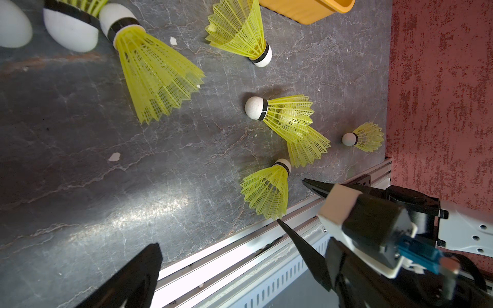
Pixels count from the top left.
<question>how about the shuttlecock at (238, 40), up or down from the tool axis in the gripper cam?
a) down
b) up</question>
<answer>b</answer>
<question>For the shuttlecock at (238, 40), what's the left/right correction for the gripper? A rough figure will do.</question>
<answer>left by 5 millimeters</answer>
<question>What lateral offset separates the shallow orange-yellow plastic storage box at (303, 11) from the gripper's fingertips?
a) right by 80 millimeters
b) left by 80 millimeters</question>
<answer>a</answer>
